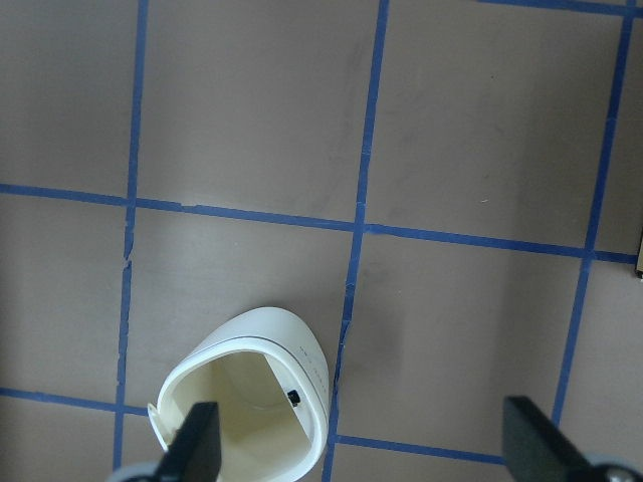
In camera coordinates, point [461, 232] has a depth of 0.475 meters.
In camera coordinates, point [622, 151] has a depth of 0.455 meters.
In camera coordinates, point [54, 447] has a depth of 0.539 meters.
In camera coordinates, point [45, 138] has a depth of 0.487 meters.
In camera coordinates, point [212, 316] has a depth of 0.505 meters.
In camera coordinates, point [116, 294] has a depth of 0.508 meters.
